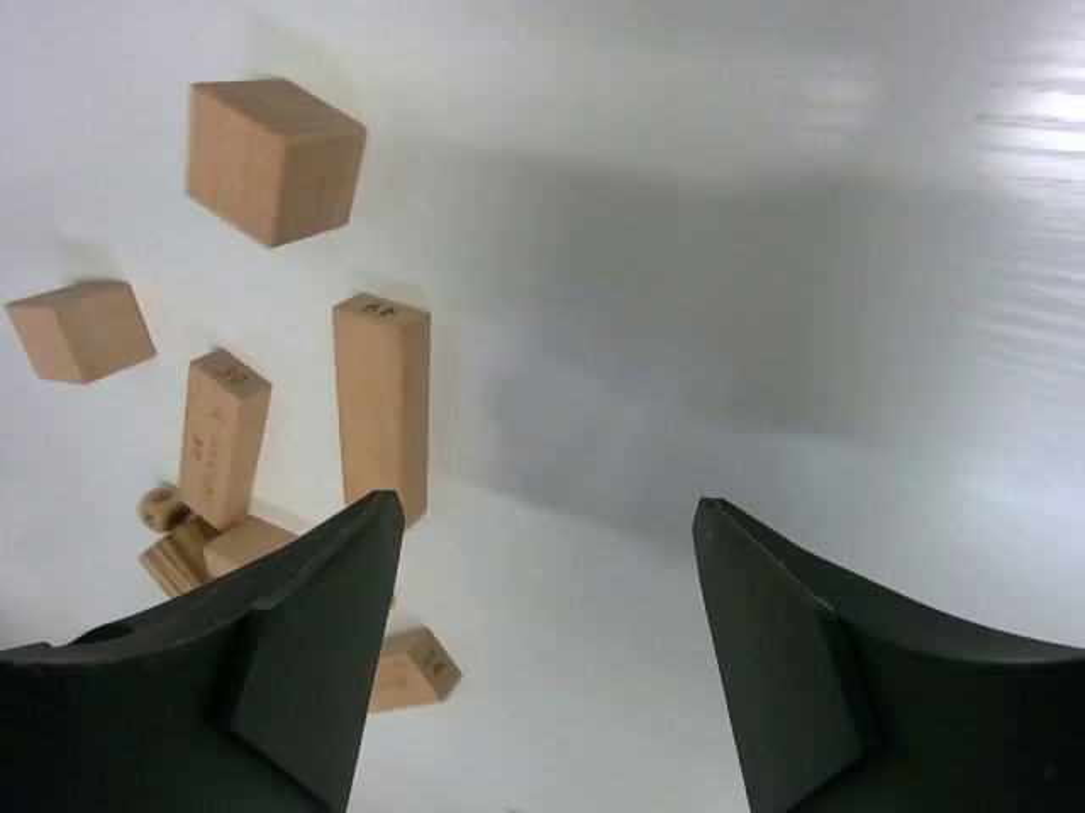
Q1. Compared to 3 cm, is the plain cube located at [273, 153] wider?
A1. yes

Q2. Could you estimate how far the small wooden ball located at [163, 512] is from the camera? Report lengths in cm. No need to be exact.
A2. 29 cm

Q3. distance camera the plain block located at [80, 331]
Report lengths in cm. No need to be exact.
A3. 24 cm

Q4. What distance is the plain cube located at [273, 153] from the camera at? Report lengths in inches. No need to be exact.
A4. 6 in

